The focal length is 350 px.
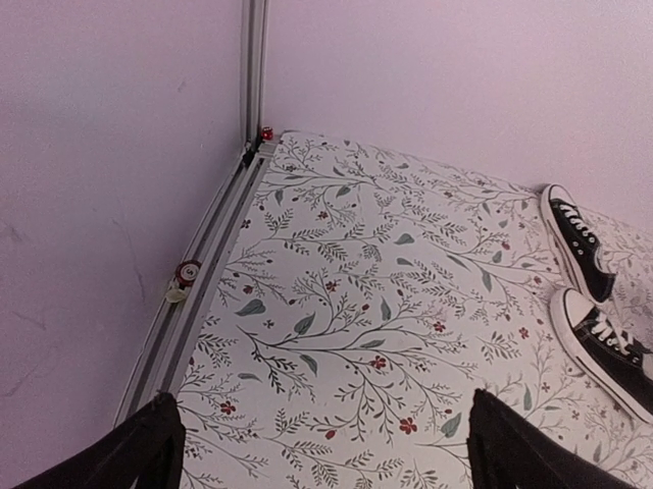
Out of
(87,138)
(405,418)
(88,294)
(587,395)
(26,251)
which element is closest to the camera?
(26,251)

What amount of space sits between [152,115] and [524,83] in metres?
0.537

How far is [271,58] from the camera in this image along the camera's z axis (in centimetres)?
50.9

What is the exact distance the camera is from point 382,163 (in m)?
0.576

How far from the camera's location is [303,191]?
20.01 inches

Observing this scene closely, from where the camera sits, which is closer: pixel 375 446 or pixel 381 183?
pixel 375 446

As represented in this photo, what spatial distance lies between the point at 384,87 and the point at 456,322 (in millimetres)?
376

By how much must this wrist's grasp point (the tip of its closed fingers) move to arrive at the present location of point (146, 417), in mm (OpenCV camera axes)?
(-47, -5, -18)

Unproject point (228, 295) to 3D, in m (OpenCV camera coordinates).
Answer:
(-0.108, 0.064, 0.382)

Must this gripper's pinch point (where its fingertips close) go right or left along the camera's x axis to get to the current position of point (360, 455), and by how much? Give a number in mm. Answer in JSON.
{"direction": "right", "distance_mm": 35}

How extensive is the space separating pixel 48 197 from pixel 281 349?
0.262 m

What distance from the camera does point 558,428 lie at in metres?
0.313

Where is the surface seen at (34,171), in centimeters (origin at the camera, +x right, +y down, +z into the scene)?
(-18.6, -4.4, 16.7)

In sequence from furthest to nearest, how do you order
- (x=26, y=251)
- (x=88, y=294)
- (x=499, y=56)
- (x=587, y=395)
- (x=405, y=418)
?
(x=499, y=56) > (x=587, y=395) > (x=405, y=418) > (x=88, y=294) > (x=26, y=251)

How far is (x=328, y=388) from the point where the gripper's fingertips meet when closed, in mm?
256

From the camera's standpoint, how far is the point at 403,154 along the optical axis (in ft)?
1.989

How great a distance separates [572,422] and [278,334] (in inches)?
15.20

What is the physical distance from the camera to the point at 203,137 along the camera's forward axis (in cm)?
42.9

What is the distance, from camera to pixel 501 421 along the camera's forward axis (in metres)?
0.074

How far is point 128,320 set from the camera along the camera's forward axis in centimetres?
32.4

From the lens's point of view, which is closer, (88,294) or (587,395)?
(88,294)

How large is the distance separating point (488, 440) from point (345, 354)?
11.25 inches

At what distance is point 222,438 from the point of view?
0.282 metres

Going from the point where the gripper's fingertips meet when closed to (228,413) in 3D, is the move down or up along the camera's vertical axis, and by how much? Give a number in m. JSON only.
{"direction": "down", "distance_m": 0.116}

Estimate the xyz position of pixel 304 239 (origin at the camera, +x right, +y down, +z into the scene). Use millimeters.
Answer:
(-24, 0, 448)

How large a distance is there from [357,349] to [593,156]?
1.910 feet

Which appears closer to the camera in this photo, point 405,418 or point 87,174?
point 87,174
